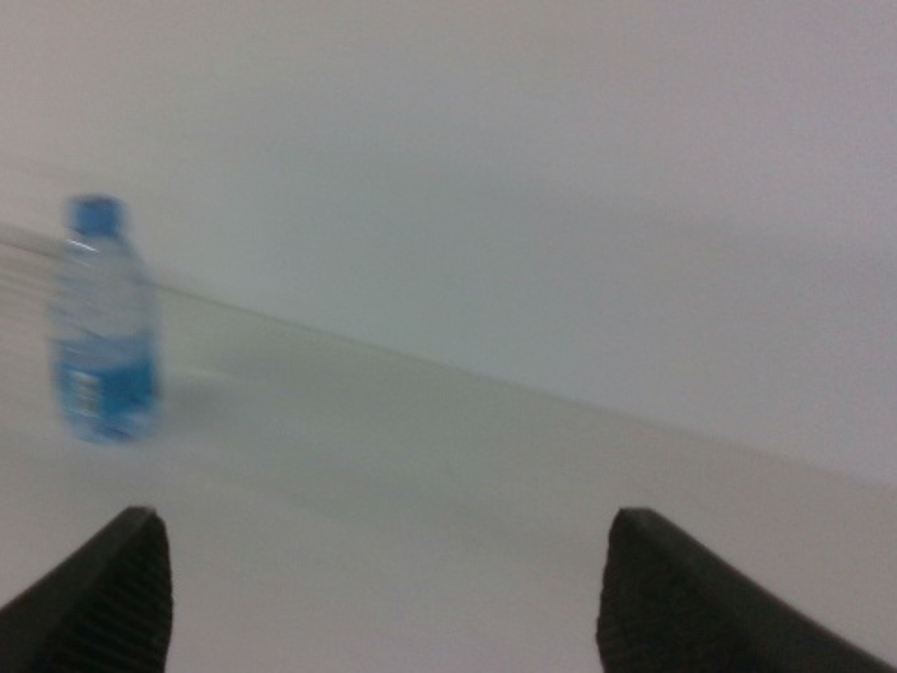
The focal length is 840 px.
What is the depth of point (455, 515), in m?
0.52
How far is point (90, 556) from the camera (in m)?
0.10
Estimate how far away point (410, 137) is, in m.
0.62
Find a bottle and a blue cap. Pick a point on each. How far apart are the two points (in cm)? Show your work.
Bottle: pixel (105, 301), depth ≈ 52.8 cm
Blue cap: pixel (96, 208), depth ≈ 51.2 cm
Difference in the image plane ≈ 5.6 cm
Depth difference = 52.8 - 51.2 = 1.6 cm
Distance = √(difference in the image plane² + depth difference²) = √(5.6² + 1.6²) = 5.8 cm
